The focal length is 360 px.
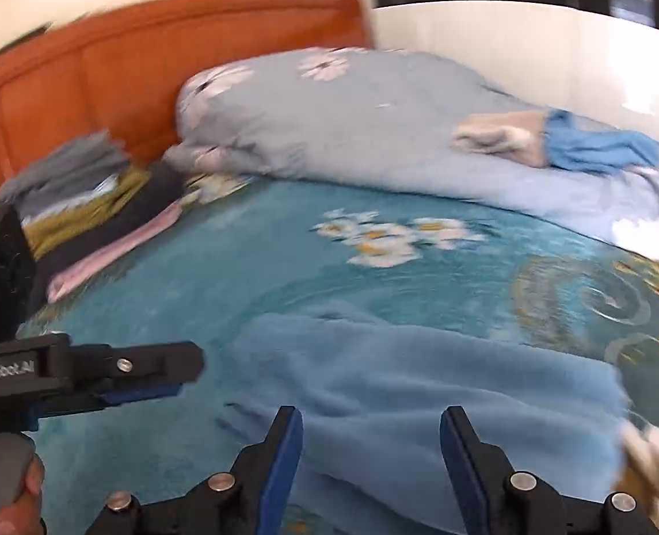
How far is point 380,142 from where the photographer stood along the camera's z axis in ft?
2.072

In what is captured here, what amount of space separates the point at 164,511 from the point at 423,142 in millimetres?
678

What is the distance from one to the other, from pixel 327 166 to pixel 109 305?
428 millimetres

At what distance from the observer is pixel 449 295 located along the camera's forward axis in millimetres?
322

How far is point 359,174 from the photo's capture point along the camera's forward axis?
587mm

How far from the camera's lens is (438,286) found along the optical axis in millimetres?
339

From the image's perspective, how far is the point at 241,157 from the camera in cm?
77.4

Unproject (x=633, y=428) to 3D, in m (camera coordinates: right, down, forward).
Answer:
(0.211, 0.104, 0.157)

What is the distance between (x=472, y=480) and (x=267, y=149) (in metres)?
0.717

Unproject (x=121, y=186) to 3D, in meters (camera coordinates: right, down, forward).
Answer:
(-0.352, -0.150, 0.514)

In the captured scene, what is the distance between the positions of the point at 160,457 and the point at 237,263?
0.897 ft

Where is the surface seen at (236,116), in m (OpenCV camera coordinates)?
(-0.227, -0.367, 0.776)

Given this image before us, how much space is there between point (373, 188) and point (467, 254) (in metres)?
0.254

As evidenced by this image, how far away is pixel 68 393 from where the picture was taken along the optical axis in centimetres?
16.5

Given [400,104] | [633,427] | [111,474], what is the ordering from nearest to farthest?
[633,427] → [111,474] → [400,104]

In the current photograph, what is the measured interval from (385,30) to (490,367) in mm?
2091

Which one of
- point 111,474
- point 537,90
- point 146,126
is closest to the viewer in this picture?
point 111,474

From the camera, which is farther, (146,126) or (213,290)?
(146,126)

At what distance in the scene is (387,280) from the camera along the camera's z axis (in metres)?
0.361

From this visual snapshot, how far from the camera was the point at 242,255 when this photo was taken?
46.3 cm

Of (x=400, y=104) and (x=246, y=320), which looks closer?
(x=246, y=320)

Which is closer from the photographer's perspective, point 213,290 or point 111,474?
point 111,474

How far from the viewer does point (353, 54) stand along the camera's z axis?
1.090 meters
